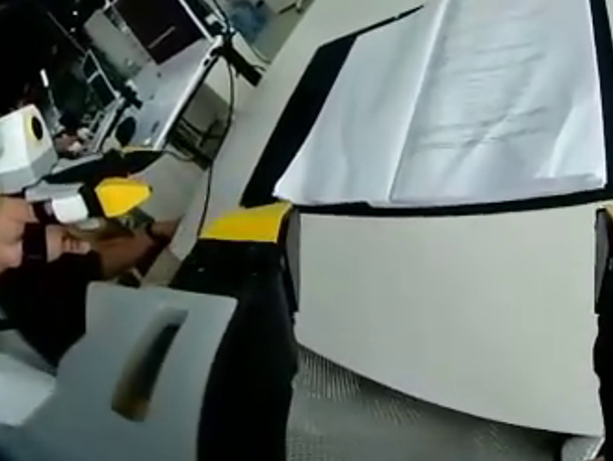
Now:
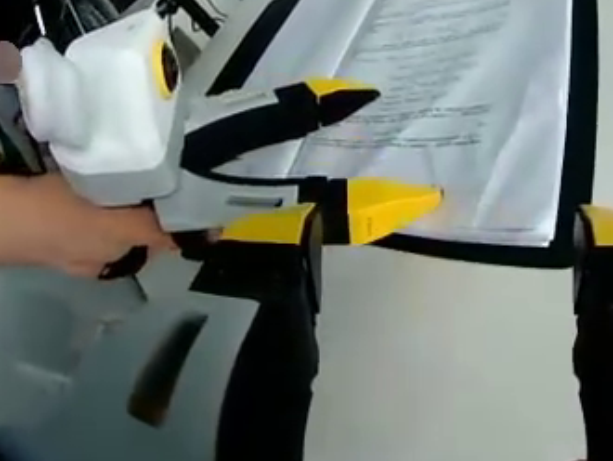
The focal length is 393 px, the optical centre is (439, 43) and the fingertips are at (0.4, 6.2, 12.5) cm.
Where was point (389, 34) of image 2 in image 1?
[455, 67]
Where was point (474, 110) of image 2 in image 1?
[537, 113]
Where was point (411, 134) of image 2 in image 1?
[492, 135]
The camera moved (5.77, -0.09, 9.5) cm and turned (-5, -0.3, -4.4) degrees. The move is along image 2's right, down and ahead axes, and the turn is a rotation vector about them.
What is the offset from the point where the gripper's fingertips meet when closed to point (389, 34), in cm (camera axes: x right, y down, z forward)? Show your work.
In image 1: (455, 67)
Lens distortion: small
Corrected for the turn = (455, 67) rotated by (5, 0.3, 4.4) degrees = (456, 34)
Disparity in x = 456 − 389 = 67 px
Pixels from centre = 456 − 439 = 17 px
Depth = (focal length × move right − pixels from centre × move ahead) / disparity = (393 × 5.77 − 17 × 9.5) / 67 = (2267.61 − 161.5) / 67 = 2106.11 / 67 = 31.4 cm
Right of the camera = (x − centre x) × depth / focal length = (389 − 439) × 31.4 / 393 = -4.0 cm
Down from the camera = (y − centre y) × depth / focal length = (34 − 43) × 31.4 / 393 = -0.7 cm
Offset = (right, down, depth) − fingertips = (-4.0, -0.7, 31.4) − (0.4, 6.2, 12.5) = (-4.4, -6.9, 18.9) cm
Between the fingers? no
